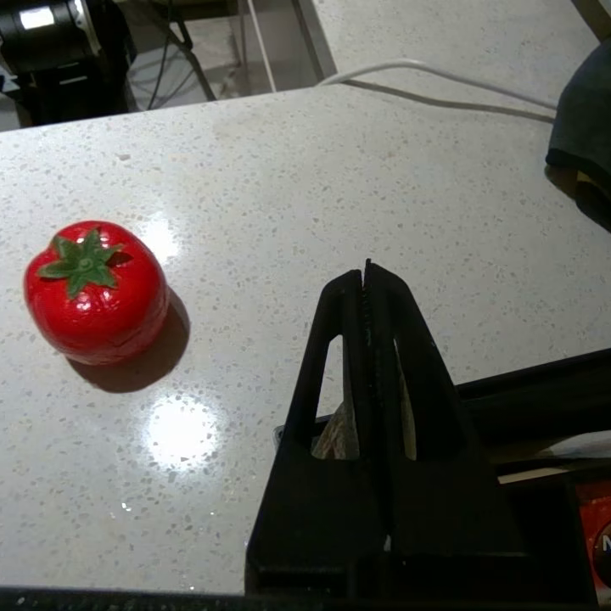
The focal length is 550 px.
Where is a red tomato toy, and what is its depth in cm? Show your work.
Location: (97, 298)
Edge pixels: (47, 248), (151, 343)
Apparent size = √((151 - 47)² + (343 - 248)²) = 141 px
Physical size ≈ 7.6 cm
Depth = focal length × physical size / apparent size = 550 × 7.6 / 141 = 29.6 cm
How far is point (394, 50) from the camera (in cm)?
45.7
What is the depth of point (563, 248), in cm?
38.5
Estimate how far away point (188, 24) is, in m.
1.54
